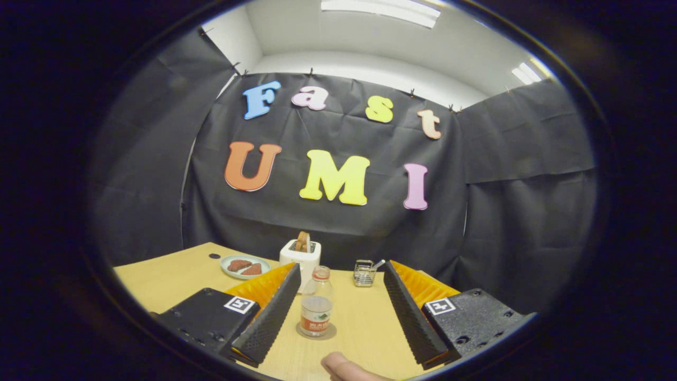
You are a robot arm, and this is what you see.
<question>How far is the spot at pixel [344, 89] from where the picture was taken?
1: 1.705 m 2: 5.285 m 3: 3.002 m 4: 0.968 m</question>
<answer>4: 0.968 m</answer>
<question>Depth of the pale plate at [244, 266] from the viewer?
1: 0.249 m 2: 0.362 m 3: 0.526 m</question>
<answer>3: 0.526 m</answer>
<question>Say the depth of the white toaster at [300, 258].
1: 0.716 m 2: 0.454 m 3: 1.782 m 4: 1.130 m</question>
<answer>2: 0.454 m</answer>
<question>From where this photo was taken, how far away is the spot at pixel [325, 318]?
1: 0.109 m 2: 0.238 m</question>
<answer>2: 0.238 m</answer>
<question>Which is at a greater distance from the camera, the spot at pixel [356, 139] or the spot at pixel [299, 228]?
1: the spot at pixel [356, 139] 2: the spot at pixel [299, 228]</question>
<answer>1: the spot at pixel [356, 139]</answer>
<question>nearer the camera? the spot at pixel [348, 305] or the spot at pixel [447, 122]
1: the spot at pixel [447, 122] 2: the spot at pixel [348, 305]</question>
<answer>2: the spot at pixel [348, 305]</answer>
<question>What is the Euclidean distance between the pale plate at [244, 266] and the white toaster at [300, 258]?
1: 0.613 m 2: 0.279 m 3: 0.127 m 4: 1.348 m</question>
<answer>2: 0.279 m</answer>
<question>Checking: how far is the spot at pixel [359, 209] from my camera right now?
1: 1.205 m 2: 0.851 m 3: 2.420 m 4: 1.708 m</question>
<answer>2: 0.851 m</answer>
